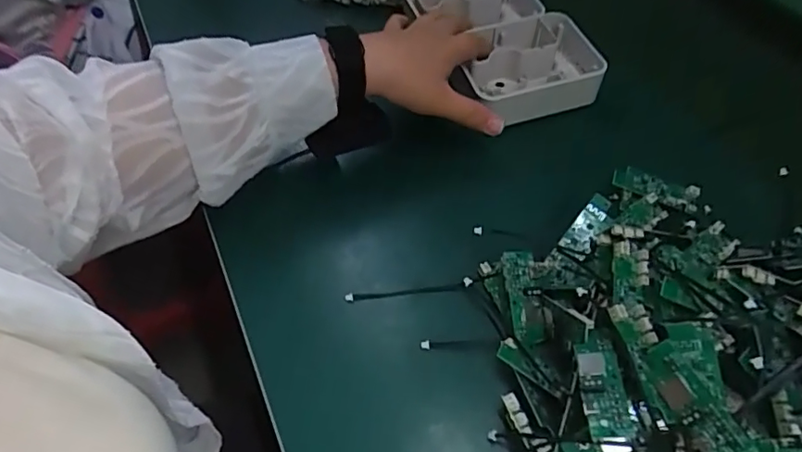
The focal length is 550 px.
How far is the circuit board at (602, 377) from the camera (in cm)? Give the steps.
Endpoints: (593, 330), (617, 441)
Real span ≈ 6.6 cm
Apparent span = √((617 − 593)² + (441 − 330)²) = 114 px
Depth = focal length × real span / apparent span = 550 × 6.6 / 114 = 31.8 cm
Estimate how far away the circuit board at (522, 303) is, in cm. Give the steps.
Endpoints: (513, 251), (531, 346)
Real span ≈ 6.8 cm
Apparent span = √((531 − 513)² + (346 − 251)²) = 97 px
Depth = focal length × real span / apparent span = 550 × 6.8 / 97 = 38.6 cm
